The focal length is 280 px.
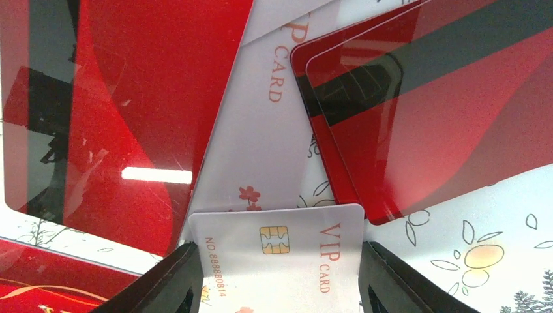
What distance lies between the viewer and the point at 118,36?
0.217 ft

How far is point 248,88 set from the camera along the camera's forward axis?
71mm

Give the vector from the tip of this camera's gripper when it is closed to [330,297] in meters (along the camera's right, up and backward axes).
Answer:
(0.017, -0.016, -0.005)

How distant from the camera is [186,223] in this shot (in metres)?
0.089

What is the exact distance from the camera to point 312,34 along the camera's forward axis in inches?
2.58

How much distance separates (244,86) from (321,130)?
2.3 cm

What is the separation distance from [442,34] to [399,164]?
34mm

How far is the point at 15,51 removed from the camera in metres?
0.068

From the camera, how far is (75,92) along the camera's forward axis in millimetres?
72

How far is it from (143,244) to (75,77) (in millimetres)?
55

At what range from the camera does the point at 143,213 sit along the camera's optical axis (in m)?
0.087

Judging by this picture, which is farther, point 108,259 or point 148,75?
point 108,259

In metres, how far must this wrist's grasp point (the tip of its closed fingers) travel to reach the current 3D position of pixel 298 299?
0.019

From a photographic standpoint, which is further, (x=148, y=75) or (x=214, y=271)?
(x=214, y=271)

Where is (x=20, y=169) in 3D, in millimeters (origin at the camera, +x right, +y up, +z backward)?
(-76, -3, -81)

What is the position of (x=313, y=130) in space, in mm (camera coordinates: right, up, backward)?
(10, 8, -75)

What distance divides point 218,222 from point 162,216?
0.059ft

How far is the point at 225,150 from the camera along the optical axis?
78mm

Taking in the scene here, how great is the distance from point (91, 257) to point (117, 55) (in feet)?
0.230

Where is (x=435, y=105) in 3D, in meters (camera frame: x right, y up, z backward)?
(0.041, 0.014, -0.072)

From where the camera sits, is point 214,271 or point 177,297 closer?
point 177,297

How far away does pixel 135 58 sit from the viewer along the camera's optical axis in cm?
6.8

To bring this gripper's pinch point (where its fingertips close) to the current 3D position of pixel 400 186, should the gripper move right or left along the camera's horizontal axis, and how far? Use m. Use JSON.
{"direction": "right", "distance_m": 0.034}

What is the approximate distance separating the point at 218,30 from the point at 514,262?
11.9 cm
